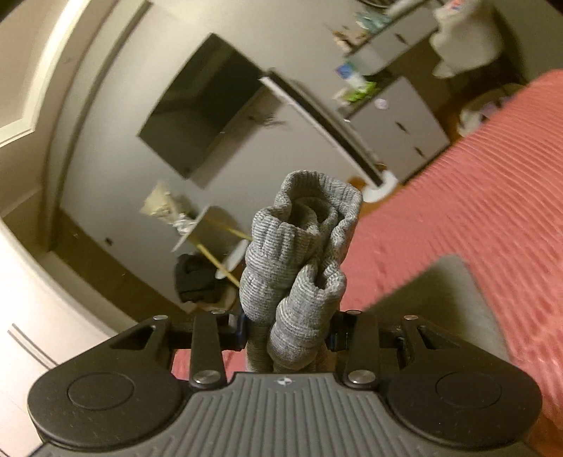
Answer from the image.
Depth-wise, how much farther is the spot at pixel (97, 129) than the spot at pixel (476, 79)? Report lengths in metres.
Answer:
around 0.61 meters
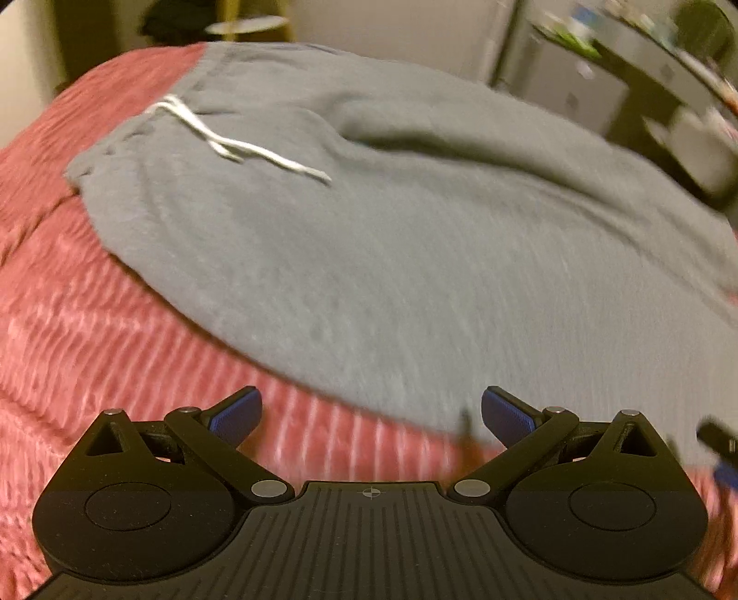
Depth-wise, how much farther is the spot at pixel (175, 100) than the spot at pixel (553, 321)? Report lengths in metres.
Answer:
around 0.07 meters
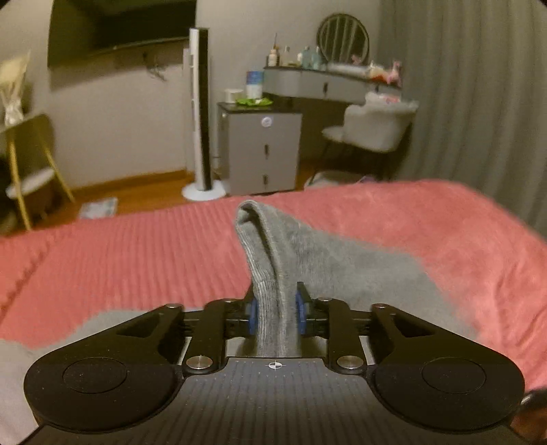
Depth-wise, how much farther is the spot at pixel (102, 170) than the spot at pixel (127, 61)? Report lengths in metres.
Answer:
around 0.30 meters
